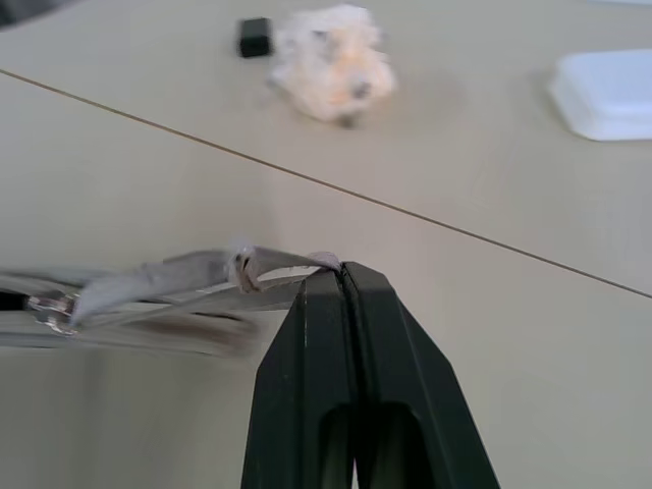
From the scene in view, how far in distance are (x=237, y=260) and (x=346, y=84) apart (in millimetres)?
229

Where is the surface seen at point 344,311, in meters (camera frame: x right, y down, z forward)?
(0.005, 0.013, 0.075)

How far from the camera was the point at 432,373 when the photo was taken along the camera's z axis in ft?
0.21

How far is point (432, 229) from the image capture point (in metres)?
0.23

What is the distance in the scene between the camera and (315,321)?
0.228 feet

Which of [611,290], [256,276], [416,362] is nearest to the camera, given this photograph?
[416,362]

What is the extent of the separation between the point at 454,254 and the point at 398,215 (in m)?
0.04

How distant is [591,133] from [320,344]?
0.30 meters

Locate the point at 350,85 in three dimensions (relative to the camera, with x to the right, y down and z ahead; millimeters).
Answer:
(22, -113, 286)

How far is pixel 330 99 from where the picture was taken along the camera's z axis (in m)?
0.29

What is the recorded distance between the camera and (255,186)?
0.26m

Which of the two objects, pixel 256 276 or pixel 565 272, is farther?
pixel 565 272

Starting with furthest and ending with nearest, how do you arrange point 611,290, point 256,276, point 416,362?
point 611,290 > point 256,276 > point 416,362

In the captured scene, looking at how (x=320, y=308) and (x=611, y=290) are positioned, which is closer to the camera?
(x=320, y=308)

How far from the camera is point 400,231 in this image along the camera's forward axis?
23.5 centimetres

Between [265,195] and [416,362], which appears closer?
[416,362]

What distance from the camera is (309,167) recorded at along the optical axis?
272mm

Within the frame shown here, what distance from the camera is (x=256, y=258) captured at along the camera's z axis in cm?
9.1

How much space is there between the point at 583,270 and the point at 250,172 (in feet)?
0.68

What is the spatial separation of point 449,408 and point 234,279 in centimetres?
5.4

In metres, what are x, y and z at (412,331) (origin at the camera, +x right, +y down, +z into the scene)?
(0.016, 0.015, 0.069)

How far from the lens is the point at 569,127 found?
0.29 meters

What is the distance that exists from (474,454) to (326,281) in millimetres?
42
